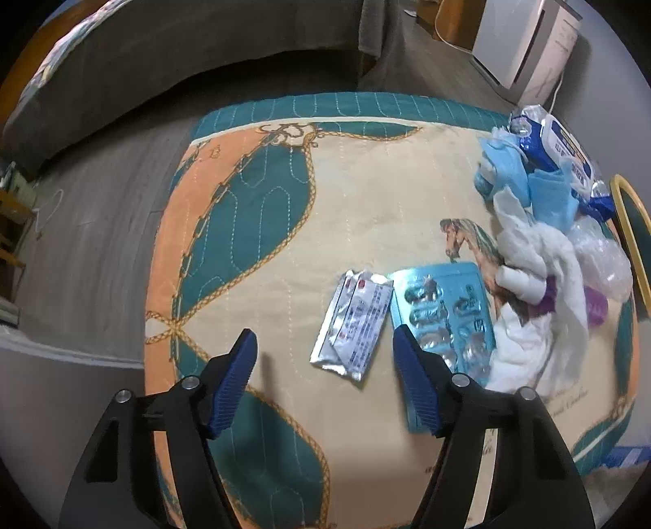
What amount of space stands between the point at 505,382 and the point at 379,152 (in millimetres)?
184

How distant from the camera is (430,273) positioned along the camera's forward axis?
142 millimetres

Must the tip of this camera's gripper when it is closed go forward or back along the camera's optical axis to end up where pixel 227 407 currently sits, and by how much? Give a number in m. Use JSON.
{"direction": "back", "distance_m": 0.057}

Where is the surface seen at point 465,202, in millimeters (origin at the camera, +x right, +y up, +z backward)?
(107, 51, -166)

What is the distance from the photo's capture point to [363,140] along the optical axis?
0.587ft

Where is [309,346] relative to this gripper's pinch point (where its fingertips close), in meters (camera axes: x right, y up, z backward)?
(-0.009, -0.007, -0.002)

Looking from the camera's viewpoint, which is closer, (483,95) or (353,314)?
(353,314)

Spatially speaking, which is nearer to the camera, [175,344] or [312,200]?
[175,344]

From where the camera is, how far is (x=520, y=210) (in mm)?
136

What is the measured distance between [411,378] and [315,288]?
7.5 centimetres

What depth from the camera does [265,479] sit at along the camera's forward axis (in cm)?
10.3

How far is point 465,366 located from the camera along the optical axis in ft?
0.387

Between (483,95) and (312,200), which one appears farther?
(483,95)

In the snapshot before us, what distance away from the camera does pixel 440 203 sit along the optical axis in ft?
0.542

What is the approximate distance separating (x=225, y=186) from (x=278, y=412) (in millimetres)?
154

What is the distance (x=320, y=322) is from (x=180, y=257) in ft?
0.339

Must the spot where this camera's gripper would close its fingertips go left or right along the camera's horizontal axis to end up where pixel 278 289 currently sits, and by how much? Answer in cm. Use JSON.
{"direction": "left", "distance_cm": 2.8}

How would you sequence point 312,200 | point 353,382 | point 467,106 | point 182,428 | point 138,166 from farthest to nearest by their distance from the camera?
point 138,166 > point 467,106 > point 312,200 > point 353,382 > point 182,428

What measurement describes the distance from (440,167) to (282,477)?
0.796 feet

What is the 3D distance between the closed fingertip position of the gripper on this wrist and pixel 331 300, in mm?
20

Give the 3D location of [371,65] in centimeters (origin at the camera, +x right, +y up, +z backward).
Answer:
(11.1, 49.5, -45.3)

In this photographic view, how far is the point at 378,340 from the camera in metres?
0.133

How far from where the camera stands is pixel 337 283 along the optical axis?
5.73 inches

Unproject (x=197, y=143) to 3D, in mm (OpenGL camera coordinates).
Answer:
(-114, 111, -182)

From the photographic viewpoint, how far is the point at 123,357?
14.03 inches

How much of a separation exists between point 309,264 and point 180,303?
0.086 m

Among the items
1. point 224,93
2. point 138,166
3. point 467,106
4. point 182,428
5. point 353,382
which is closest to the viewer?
point 182,428
